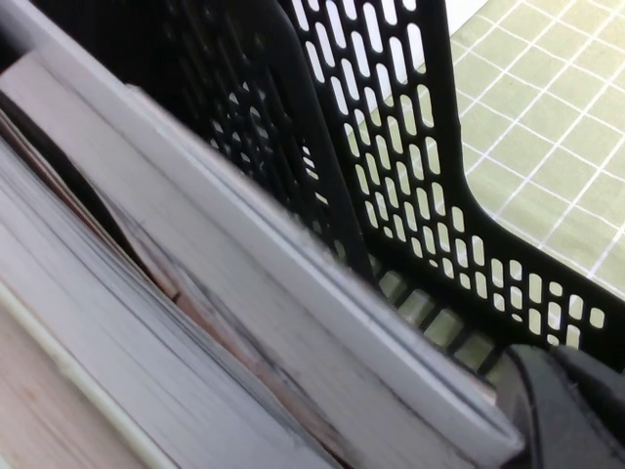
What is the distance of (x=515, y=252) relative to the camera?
0.35m

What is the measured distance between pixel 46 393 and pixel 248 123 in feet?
0.58

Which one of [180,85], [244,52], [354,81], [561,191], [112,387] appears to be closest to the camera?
[112,387]

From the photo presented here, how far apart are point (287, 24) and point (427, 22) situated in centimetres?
10.0

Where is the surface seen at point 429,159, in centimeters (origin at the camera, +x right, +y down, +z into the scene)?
(7.4, -5.2, 38.0)

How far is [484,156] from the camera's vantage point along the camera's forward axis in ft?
1.72

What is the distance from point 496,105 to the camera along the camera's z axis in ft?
1.83

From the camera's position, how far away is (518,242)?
1.145 ft

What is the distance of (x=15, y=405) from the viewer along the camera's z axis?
0.13 m

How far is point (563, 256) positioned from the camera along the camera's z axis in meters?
0.47

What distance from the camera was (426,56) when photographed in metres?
0.29

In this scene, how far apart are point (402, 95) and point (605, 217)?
251 millimetres

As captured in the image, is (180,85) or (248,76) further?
(180,85)

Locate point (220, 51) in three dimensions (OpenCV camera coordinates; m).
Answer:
(-0.039, -0.079, 0.250)

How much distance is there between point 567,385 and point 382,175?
30.1 centimetres

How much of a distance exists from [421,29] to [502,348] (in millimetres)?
239

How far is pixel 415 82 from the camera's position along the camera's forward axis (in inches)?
12.35

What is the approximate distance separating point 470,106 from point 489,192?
10.3 centimetres

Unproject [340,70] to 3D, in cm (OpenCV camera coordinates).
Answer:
(1.5, -9.9, 34.7)

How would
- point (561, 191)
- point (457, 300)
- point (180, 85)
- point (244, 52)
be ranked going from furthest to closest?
point (561, 191), point (457, 300), point (180, 85), point (244, 52)

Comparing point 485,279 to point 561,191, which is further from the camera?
point 561,191

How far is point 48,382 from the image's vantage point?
13.3cm

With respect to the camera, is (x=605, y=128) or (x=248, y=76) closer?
(x=248, y=76)
